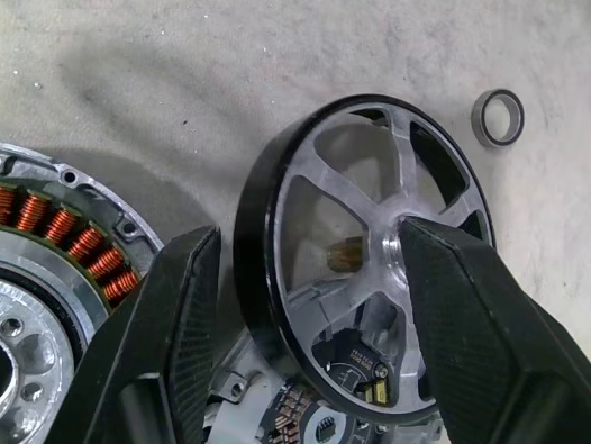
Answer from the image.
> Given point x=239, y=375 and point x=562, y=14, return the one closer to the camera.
point x=239, y=375
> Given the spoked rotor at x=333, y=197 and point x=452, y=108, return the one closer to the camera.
spoked rotor at x=333, y=197
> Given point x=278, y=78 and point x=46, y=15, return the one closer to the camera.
point x=46, y=15
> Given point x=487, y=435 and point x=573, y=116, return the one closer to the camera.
point x=487, y=435
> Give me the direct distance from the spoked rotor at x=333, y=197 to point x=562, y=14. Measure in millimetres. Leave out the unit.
145
